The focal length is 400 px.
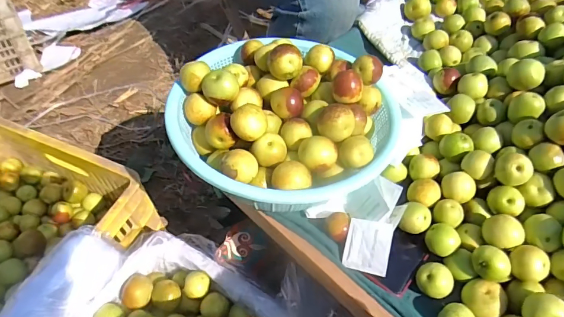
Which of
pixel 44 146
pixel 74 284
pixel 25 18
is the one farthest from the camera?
pixel 25 18

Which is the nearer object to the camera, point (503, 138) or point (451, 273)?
point (451, 273)

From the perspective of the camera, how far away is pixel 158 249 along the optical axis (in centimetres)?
61.5

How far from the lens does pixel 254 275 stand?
63.6 centimetres

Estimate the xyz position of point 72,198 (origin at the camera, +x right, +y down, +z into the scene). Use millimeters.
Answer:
(-399, 76, 759)

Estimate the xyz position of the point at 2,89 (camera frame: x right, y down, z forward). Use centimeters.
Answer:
(-83.7, -20.8, 119.1)

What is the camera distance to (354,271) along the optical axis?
0.439m

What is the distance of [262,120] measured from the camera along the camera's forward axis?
427 mm

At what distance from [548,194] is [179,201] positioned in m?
0.736

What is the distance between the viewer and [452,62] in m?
0.621

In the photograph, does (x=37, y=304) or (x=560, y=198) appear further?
(x=37, y=304)

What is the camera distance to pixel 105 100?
109.7 centimetres

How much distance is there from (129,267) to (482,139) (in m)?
0.528

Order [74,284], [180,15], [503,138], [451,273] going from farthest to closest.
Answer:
[180,15] > [74,284] > [503,138] > [451,273]

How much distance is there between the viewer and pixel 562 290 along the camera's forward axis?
1.327ft

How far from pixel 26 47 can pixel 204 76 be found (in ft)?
3.501

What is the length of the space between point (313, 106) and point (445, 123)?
0.595ft

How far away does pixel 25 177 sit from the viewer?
0.772m

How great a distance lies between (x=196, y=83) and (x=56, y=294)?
1.144 feet

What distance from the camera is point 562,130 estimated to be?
432mm

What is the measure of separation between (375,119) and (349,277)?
0.641 ft

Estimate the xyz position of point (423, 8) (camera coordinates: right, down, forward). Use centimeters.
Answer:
(24.3, -25.9, 68.6)
